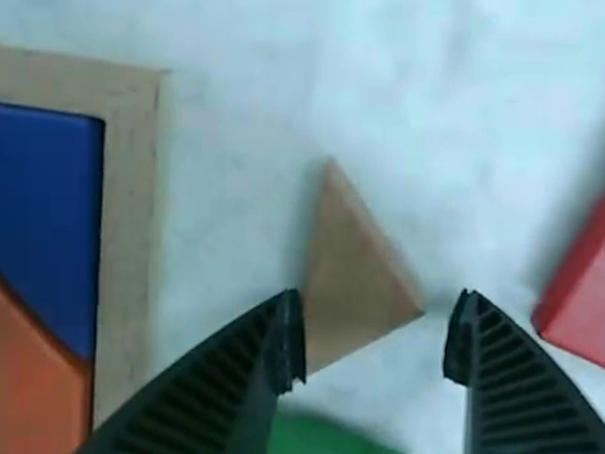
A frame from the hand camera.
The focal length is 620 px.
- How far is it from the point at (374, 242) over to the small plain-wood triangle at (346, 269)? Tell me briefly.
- I'd say 8 mm.
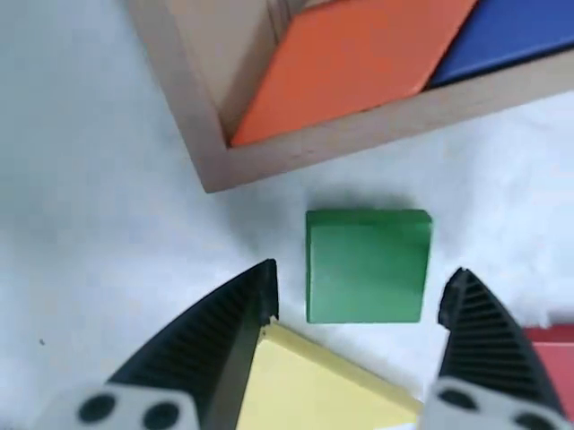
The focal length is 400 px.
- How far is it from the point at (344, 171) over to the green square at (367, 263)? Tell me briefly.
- I'd say 27 mm.
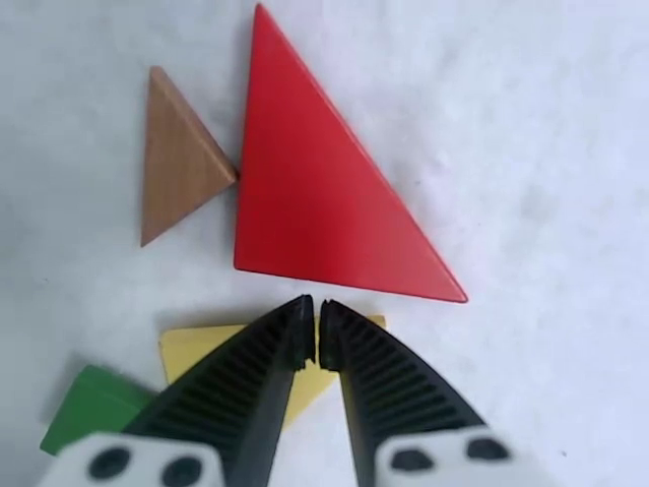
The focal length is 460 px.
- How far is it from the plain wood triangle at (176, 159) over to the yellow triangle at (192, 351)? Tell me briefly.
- I'd say 57 mm.
